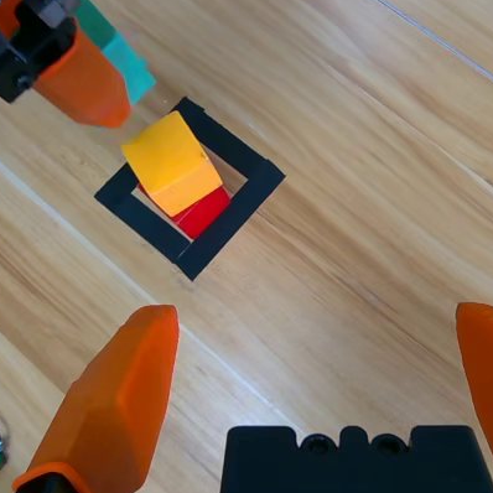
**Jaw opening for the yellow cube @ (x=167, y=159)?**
4.0 cm.

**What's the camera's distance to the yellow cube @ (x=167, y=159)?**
27.4 cm.

